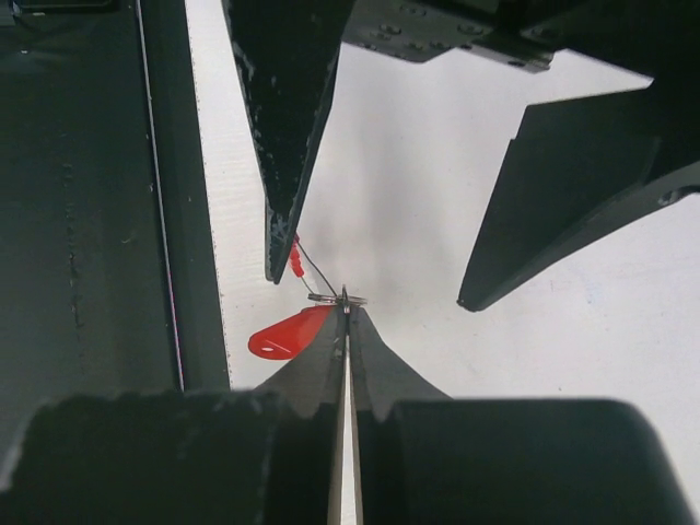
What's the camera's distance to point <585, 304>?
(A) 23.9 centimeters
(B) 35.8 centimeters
B
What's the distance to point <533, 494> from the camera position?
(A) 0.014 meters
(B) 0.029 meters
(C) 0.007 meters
B
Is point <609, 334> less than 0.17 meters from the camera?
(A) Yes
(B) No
B
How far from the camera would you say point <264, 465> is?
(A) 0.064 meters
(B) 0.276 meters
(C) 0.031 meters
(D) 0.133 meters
C
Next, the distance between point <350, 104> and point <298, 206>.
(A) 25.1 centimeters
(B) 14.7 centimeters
A
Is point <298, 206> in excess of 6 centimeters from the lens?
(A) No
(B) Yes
B
